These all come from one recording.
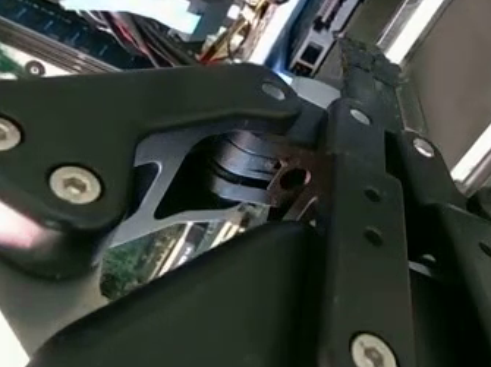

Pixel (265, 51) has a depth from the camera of twenty centimetres.
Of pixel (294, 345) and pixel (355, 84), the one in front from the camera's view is pixel (294, 345).
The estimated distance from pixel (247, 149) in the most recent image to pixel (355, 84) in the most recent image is four centimetres.
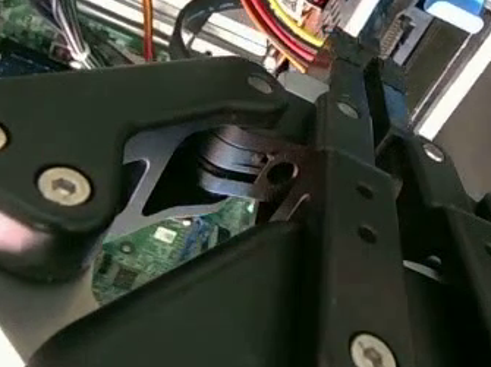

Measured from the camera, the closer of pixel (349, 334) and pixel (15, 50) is pixel (349, 334).
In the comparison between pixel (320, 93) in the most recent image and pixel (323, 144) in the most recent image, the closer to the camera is pixel (323, 144) in the most recent image.
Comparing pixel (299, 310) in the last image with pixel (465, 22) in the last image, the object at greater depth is pixel (465, 22) in the last image.
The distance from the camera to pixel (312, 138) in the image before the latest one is twelve centimetres.
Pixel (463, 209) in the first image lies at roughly eleven centimetres from the camera.
